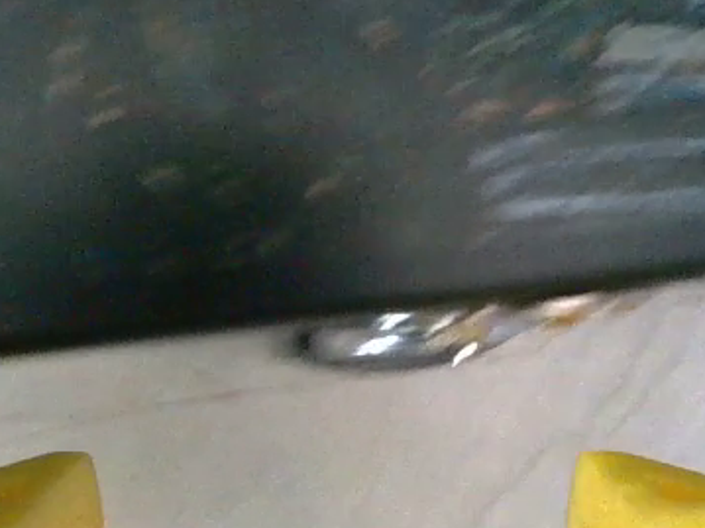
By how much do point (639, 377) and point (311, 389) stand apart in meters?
0.07

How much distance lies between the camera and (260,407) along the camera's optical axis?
13.9 centimetres

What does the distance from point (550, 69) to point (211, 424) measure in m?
0.10

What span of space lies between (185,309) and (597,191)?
33mm

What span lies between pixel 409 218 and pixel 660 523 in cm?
4.0

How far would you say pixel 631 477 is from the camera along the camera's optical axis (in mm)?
83

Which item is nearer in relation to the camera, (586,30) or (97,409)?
(586,30)

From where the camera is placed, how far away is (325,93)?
5.6 cm

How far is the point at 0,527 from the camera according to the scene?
0.07 m

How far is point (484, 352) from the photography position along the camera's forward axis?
0.15 metres

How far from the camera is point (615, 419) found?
0.15 meters

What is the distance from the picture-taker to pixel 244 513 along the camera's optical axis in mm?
138

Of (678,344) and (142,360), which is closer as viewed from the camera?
(142,360)

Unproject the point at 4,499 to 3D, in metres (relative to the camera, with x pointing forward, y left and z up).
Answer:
(0.078, 0.035, -0.024)

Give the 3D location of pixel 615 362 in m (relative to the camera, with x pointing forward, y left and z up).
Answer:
(0.155, -0.052, -0.019)

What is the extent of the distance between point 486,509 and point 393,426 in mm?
24

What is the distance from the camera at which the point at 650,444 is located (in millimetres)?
156

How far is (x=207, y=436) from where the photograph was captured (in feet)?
0.45

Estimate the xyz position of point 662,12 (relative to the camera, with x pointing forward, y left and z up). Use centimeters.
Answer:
(6.2, -2.5, 2.1)

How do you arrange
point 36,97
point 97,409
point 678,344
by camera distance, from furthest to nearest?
point 678,344, point 97,409, point 36,97

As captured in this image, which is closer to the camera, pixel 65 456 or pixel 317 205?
pixel 317 205

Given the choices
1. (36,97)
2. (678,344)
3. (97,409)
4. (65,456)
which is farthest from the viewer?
(678,344)
